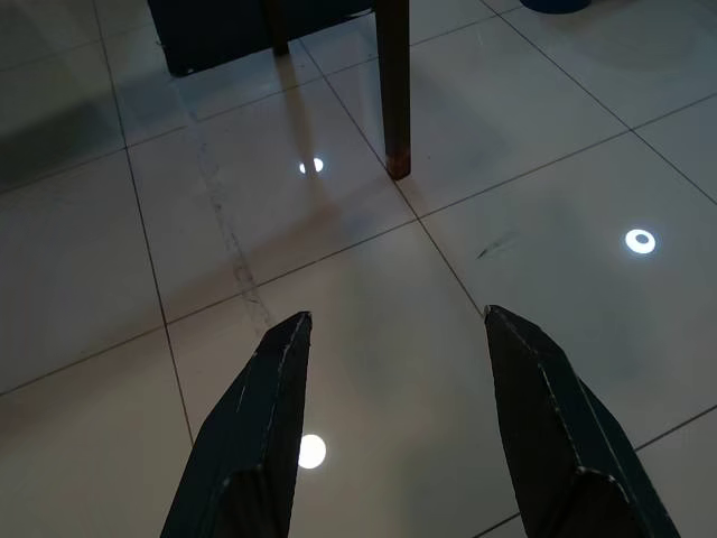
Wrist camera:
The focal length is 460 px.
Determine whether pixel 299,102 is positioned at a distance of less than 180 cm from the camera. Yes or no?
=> Yes.
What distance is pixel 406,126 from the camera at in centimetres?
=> 90.3 cm.
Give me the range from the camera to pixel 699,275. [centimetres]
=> 84.5 cm.
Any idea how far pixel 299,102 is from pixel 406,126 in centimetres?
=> 39.4 cm.
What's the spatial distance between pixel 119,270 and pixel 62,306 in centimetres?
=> 13.0 cm.
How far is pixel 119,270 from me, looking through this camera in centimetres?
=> 97.0 cm.
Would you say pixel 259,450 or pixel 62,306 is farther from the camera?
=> Pixel 62,306.
